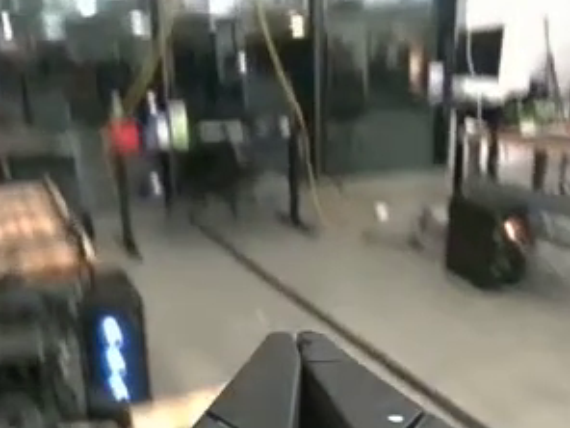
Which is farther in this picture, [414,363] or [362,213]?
[362,213]

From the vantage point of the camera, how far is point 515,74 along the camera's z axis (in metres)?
4.598

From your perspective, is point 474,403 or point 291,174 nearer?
point 474,403

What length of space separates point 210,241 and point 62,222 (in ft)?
8.891

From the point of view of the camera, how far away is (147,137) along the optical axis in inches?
181.27

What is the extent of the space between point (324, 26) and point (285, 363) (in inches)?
215.85

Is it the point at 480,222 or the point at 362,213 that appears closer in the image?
the point at 480,222

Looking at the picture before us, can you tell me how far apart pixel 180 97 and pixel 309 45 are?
118.2 cm

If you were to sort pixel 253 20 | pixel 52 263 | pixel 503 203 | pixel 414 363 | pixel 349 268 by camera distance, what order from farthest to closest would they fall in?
pixel 253 20 > pixel 349 268 > pixel 503 203 > pixel 414 363 > pixel 52 263

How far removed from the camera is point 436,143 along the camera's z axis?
589.0 cm

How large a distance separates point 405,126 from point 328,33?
1089 mm

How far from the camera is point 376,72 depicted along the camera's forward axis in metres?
5.583

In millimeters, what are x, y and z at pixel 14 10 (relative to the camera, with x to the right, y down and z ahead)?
(-1891, -1414, 4369)

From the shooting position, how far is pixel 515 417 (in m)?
2.275

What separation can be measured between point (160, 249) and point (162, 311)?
1.256m

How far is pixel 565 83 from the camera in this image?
14.092ft

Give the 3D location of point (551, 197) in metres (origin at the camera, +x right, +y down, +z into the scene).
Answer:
(1.450, -0.083, 3.523)

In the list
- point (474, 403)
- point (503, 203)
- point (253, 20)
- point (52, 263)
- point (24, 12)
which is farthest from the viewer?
point (253, 20)

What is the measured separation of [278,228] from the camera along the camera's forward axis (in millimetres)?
5019

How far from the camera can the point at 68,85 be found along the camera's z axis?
4.560m

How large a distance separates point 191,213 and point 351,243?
1.642m

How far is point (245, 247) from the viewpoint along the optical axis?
4.552 m

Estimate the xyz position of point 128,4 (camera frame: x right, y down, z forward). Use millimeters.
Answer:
(-1162, -1532, 4674)
